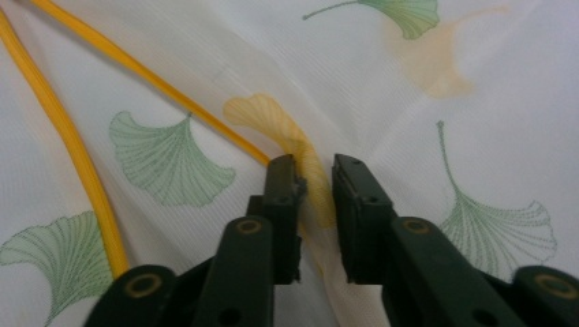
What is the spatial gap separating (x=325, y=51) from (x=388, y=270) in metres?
0.096

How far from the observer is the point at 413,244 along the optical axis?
2.46 inches

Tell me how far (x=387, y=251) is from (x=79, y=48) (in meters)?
0.129

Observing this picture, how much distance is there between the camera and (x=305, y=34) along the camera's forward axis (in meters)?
0.132

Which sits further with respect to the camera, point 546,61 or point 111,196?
point 546,61

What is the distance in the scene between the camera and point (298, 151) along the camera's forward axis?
0.321 ft

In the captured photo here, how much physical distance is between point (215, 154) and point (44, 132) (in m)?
0.058

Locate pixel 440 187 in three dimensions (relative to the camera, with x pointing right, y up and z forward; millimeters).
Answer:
(58, -9, 113)

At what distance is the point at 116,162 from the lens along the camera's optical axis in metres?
0.096

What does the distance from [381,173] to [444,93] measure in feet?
0.164

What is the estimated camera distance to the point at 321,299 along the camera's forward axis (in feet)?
0.286

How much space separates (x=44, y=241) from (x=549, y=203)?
0.173 metres

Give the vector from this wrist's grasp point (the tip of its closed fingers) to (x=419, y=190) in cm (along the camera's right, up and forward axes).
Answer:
(4.1, -0.4, 0.0)

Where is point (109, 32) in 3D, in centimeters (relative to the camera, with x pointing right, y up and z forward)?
(-6.9, 5.1, 11.4)

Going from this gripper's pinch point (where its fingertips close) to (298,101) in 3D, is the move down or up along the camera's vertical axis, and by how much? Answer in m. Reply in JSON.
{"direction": "up", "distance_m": 0.028}

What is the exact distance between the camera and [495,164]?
0.115 meters

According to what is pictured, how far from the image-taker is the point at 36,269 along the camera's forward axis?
87 mm

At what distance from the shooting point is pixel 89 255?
0.089 meters

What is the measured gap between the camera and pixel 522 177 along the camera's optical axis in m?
0.114

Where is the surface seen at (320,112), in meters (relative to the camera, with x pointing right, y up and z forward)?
(0.011, 0.017, 0.101)

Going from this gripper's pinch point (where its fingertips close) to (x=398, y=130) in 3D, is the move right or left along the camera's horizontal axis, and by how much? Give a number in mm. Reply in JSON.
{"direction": "right", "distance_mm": 35}

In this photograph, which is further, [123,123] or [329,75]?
[329,75]

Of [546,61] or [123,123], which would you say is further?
[546,61]

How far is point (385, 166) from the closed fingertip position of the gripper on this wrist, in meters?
0.029
